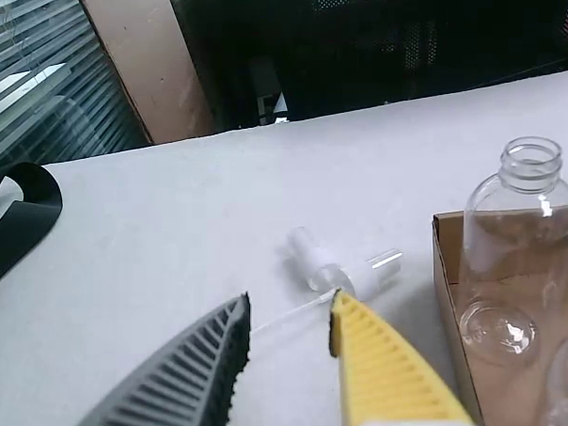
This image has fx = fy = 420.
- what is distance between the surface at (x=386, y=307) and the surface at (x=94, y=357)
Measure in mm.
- About 194 mm.
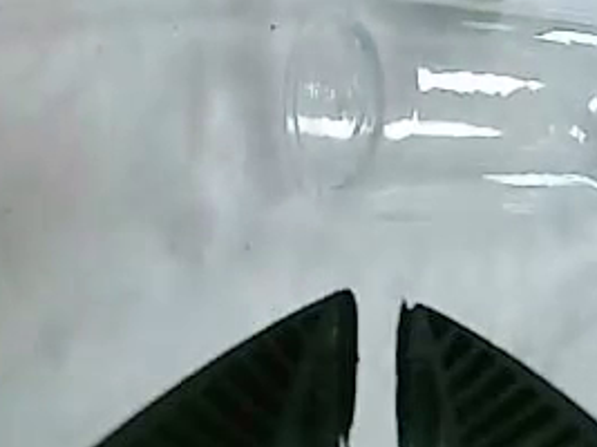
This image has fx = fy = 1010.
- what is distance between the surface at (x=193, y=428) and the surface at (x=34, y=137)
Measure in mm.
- About 80 mm.
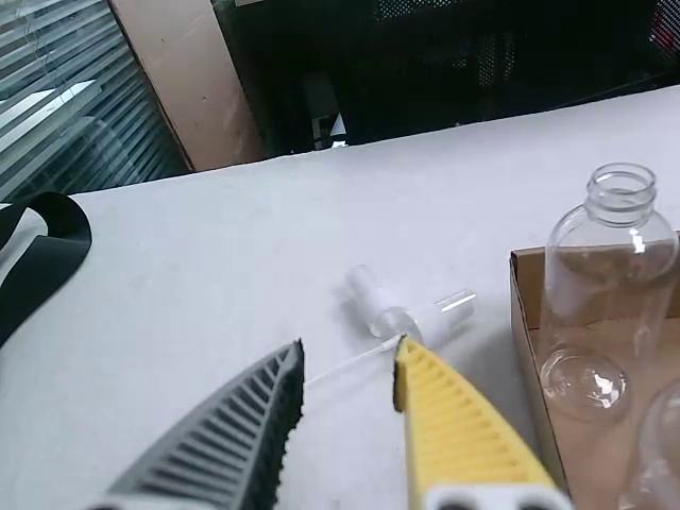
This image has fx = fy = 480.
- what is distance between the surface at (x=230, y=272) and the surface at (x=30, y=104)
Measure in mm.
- About 694 mm.
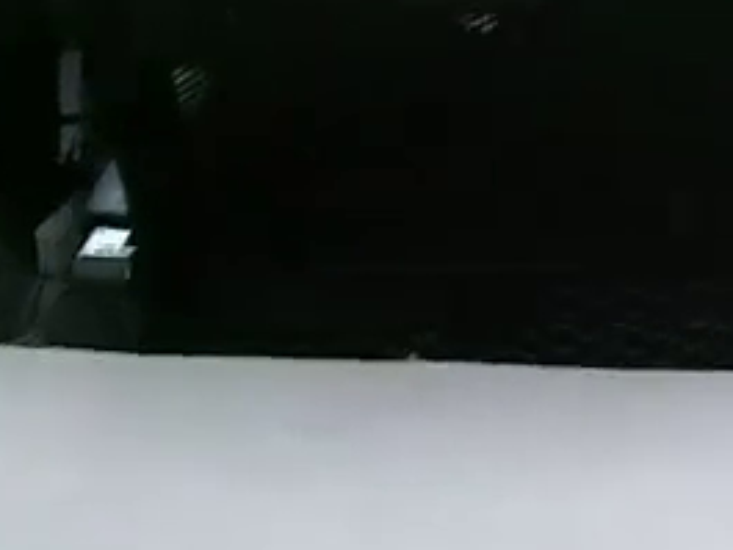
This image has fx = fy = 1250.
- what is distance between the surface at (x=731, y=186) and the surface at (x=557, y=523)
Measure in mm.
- About 247 mm.
